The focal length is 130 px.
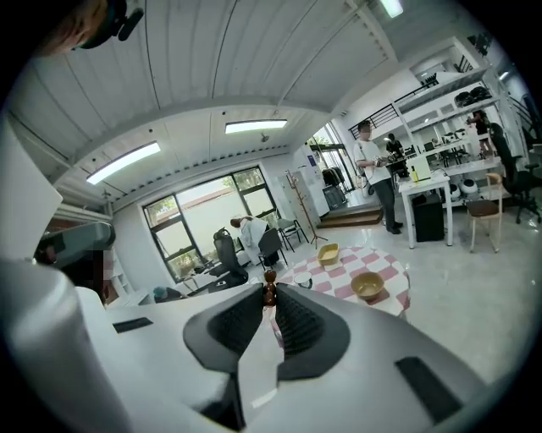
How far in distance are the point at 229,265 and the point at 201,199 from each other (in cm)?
228.1

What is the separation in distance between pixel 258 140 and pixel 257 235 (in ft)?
7.954

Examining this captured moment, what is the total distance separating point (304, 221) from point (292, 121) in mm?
2709

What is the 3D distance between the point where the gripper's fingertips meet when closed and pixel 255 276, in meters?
2.626

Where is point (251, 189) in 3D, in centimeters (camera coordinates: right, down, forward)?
(-62.8, -81.2, 375.4)

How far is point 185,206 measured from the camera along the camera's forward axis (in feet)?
9.668

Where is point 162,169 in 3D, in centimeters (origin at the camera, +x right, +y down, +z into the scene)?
(-235.3, -101.5, 213.7)

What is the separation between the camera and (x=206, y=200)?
319.2 centimetres

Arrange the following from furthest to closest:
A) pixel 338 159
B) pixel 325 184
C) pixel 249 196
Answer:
1. pixel 338 159
2. pixel 325 184
3. pixel 249 196

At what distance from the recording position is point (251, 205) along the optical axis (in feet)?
12.271

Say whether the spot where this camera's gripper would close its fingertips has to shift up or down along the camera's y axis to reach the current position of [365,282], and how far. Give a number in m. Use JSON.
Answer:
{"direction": "down", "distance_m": 0.194}

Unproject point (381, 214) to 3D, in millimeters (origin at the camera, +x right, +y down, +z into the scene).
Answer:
(2376, -52, 2264)

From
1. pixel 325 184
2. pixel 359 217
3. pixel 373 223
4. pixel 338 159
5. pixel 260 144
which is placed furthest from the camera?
pixel 338 159

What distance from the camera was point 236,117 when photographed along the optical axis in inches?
74.59

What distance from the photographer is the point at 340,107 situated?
226.3 cm

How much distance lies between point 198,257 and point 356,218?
4.119 m

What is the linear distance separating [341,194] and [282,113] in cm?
350.0

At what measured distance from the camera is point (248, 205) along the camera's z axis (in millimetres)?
3703

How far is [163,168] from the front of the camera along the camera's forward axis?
2126 millimetres

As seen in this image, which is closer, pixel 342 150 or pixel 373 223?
pixel 373 223

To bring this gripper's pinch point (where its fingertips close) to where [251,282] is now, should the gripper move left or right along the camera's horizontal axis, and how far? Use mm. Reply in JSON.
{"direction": "left", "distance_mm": 380}

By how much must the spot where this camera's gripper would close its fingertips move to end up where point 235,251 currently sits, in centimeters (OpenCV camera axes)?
(-49.3, 42.0, 154.6)

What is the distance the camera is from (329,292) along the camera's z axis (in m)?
0.451

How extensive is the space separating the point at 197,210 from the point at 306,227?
3073 millimetres

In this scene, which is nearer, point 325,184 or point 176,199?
point 176,199

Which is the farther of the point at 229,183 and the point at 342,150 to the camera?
the point at 342,150

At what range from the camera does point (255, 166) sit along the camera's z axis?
385.9 cm
